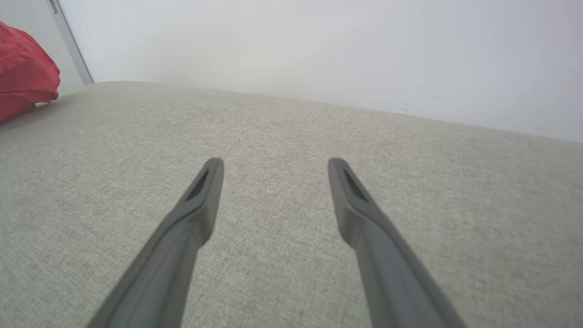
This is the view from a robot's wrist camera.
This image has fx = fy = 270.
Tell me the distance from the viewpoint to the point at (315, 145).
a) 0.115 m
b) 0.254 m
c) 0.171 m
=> b) 0.254 m
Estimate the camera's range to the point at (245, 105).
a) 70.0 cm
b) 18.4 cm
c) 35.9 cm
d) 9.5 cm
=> c) 35.9 cm
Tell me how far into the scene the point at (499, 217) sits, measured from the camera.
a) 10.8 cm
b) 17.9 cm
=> b) 17.9 cm
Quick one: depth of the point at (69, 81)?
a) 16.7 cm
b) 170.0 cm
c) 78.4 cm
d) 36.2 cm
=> c) 78.4 cm
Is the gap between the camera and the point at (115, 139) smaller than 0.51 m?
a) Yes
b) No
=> a) Yes
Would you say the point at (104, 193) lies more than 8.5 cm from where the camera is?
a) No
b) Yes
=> b) Yes
